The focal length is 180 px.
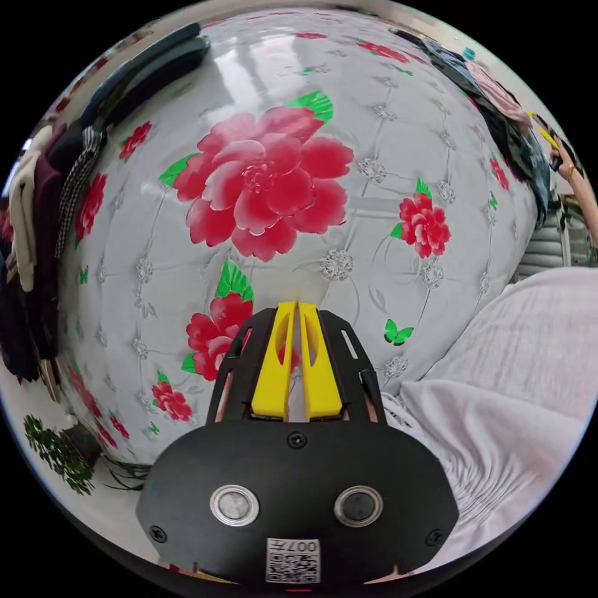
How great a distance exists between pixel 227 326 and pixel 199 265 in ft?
0.233

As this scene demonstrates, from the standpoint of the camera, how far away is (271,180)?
147 mm

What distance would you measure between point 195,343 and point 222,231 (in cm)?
12.8

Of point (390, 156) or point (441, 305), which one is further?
point (441, 305)

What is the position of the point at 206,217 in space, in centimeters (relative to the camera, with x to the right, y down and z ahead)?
(-9.7, -8.9, 15.3)

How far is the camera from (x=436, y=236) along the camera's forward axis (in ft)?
0.519

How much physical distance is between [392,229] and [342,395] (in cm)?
16.7

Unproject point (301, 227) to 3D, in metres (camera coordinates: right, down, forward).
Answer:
(0.002, -0.072, 0.157)

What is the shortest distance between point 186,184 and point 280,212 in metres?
0.119

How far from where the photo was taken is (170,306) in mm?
170

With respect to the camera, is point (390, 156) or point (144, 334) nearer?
point (390, 156)

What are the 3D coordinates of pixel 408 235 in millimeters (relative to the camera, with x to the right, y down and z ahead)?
(116, -73, 158)

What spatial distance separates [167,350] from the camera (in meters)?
0.180

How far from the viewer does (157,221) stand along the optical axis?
0.495 feet

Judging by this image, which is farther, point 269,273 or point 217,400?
point 269,273

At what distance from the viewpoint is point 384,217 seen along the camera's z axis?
0.155m

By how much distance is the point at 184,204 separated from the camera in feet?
0.488

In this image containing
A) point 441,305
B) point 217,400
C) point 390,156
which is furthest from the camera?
point 441,305

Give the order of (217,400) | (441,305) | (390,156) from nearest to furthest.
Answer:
1. (217,400)
2. (390,156)
3. (441,305)

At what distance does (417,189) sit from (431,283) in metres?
0.111

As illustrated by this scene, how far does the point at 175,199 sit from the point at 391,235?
0.242 meters

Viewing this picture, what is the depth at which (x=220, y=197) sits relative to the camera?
14.9 centimetres

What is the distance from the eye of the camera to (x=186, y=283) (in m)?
0.165
